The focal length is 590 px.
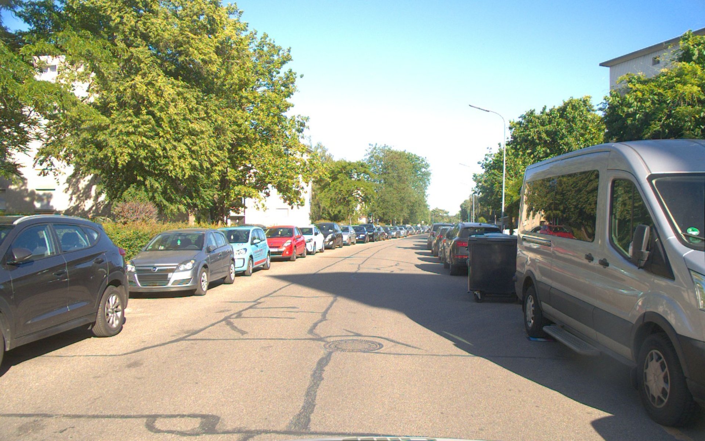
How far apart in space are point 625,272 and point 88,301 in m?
6.41

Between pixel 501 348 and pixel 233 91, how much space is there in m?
42.5

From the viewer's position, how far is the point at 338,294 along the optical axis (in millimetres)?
13090

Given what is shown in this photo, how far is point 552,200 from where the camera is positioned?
25.6 ft

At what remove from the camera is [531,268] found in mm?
8540

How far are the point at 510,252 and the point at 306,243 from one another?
55.9ft

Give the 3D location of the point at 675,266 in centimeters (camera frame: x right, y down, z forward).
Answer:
(252, 38, 472)

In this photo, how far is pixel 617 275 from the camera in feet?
18.7

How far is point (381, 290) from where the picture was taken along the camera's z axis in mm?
14047

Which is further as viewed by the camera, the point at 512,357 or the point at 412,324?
the point at 412,324

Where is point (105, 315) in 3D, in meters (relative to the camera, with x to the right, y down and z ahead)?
(-3.51, 1.31, 8.23)

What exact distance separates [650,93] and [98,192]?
28731mm

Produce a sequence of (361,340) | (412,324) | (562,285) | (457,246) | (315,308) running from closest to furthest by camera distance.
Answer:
(562,285) → (361,340) → (412,324) → (315,308) → (457,246)

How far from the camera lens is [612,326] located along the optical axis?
5.73 metres

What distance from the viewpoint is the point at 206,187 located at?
3829cm

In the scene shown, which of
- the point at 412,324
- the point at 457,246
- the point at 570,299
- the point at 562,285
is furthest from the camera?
the point at 457,246

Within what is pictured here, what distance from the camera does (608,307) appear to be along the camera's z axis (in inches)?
232

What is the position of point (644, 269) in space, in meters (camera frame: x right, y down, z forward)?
(2.48, 0.44, 5.14)

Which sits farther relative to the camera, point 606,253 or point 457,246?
point 457,246

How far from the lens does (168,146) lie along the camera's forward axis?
32.7 metres

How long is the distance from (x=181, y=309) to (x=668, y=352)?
28.6 feet

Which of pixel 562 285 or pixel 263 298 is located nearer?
pixel 562 285

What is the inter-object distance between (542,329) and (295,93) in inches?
1628
